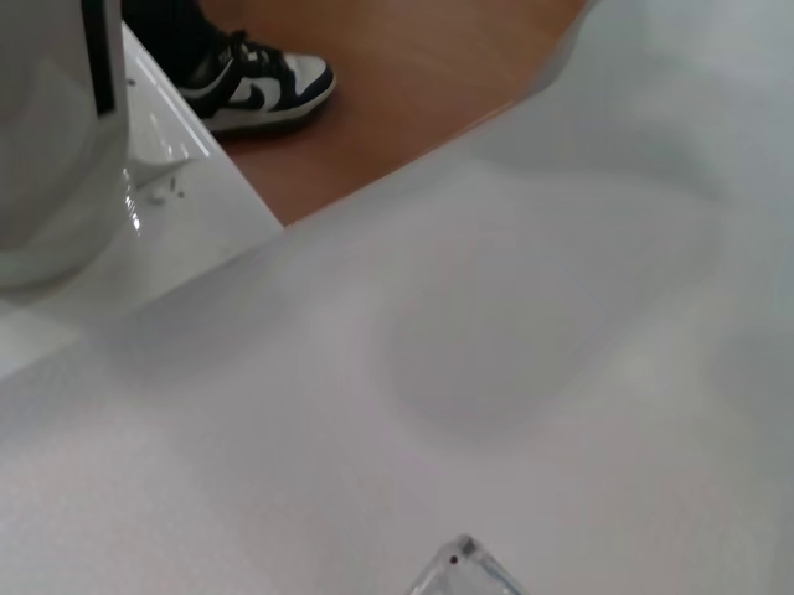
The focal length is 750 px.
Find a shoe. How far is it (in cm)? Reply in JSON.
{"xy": [254, 87], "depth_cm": 107.2}
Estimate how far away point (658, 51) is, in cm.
41.9
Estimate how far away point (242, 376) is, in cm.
28.5
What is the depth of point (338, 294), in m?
0.308
